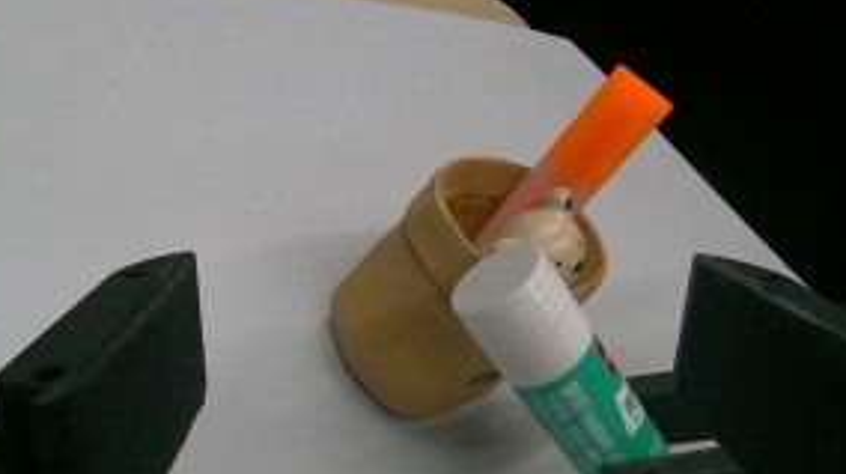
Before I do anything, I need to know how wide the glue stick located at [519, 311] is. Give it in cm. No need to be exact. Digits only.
2

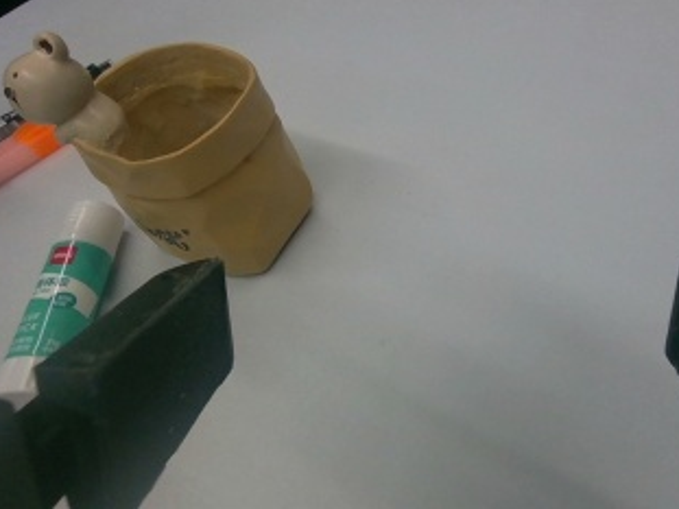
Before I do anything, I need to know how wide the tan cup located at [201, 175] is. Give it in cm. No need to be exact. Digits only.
7

